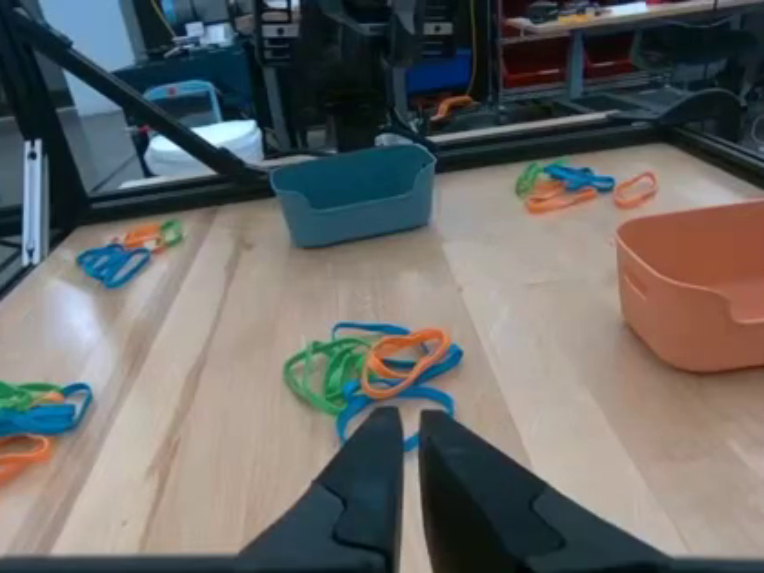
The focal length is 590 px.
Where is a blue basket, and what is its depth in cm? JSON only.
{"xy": [373, 210], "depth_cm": 53.9}
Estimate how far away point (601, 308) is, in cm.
40.0
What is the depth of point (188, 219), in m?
0.687
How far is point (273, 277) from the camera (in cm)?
51.3
